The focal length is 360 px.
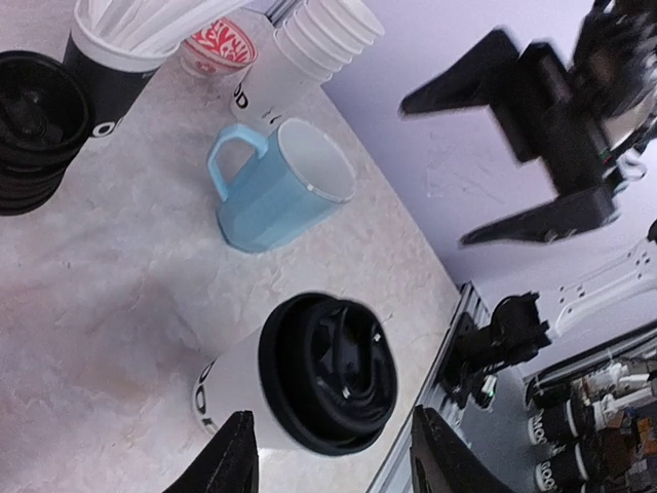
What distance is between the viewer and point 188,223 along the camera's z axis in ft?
0.98

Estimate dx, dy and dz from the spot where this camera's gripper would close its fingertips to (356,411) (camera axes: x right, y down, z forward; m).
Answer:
(0.011, 0.025, 0.062)

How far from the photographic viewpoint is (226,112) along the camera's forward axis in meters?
0.41

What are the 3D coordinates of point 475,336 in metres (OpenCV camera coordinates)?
(0.222, 0.135, 0.510)

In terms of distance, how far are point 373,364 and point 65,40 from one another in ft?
1.38

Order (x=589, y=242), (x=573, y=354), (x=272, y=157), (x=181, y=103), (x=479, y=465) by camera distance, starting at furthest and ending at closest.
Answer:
(x=573, y=354) → (x=589, y=242) → (x=181, y=103) → (x=272, y=157) → (x=479, y=465)

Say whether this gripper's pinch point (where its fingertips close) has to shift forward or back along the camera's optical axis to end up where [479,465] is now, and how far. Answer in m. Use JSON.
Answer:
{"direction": "back", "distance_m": 0.032}

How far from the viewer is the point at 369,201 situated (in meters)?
0.56

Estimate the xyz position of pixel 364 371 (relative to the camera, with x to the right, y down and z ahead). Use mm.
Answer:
(18, 62, 173)

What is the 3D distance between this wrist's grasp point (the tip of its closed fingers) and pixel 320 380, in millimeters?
58

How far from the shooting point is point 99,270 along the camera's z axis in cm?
22.1

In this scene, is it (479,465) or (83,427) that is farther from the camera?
(83,427)

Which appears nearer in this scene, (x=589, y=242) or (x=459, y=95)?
(x=459, y=95)

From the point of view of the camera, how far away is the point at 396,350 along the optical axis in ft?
1.40

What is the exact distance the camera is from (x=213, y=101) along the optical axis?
0.40 metres

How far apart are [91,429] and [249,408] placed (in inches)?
4.38

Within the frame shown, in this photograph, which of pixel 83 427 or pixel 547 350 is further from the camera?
pixel 547 350

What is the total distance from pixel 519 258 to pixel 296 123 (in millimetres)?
566

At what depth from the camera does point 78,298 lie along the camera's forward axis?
20.2cm

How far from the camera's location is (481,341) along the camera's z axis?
19.50 inches

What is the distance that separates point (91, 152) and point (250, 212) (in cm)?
15.0

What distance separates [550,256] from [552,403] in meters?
0.35

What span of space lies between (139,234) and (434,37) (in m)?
0.62

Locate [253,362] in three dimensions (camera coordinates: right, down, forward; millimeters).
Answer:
(-36, 55, 165)

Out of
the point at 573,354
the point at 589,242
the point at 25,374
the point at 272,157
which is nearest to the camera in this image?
the point at 25,374

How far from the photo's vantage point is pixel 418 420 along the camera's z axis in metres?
0.09

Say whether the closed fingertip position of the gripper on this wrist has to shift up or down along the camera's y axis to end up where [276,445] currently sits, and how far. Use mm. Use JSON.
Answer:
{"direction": "down", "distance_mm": 50}
